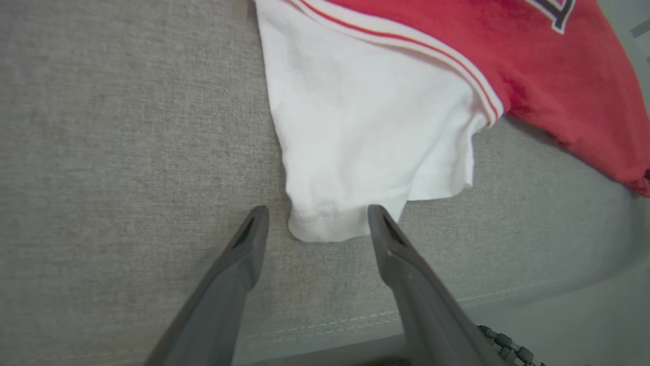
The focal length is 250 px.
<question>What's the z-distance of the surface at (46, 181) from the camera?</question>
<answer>8.4 centimeters</answer>
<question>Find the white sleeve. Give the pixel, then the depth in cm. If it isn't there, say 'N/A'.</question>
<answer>(355, 126), 11.7 centimeters</answer>
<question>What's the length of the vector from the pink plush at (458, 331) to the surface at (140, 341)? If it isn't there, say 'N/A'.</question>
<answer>N/A</answer>
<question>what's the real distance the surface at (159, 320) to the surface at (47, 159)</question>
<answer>7.4 centimeters</answer>
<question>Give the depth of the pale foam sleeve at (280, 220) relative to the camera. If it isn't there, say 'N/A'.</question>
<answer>N/A</answer>
